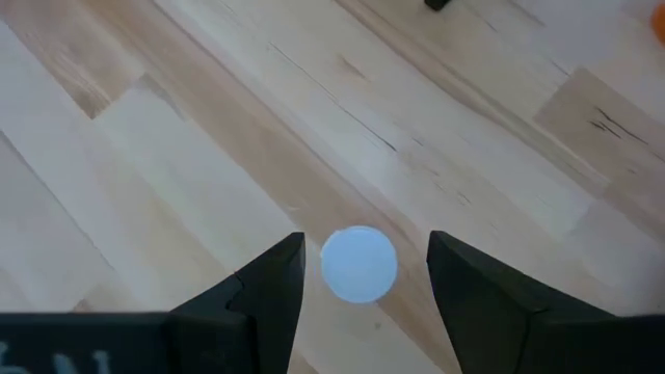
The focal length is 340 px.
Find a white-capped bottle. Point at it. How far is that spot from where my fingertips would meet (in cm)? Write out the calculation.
Where the fingertips would meet: at (370, 246), depth: about 10.9 cm
White-capped bottle: at (357, 264), depth: about 11.4 cm
Forward = object depth - fingertip depth = 11.4 - 10.9 = 0.5 cm
Right of the fingertips: about -0.4 cm
Down from the fingertips: about 0.7 cm
Total distance = sqrt(forward^2 + right^2 + down^2) = sqrt(0.5^2 + (-0.4)^2 + 0.7^2) = 0.9 cm
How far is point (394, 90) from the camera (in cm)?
19.4
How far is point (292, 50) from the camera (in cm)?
20.4
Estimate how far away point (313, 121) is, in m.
0.193
